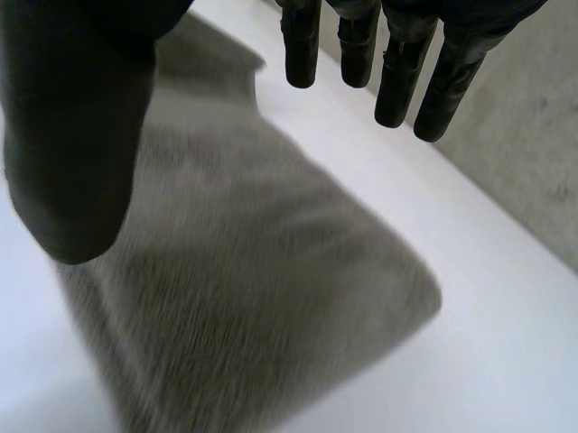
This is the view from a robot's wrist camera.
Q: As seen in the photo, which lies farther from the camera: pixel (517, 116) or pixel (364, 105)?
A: Pixel (364, 105)
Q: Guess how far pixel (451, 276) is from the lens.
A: 0.389 meters
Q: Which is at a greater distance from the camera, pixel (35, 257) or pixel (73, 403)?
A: Pixel (35, 257)
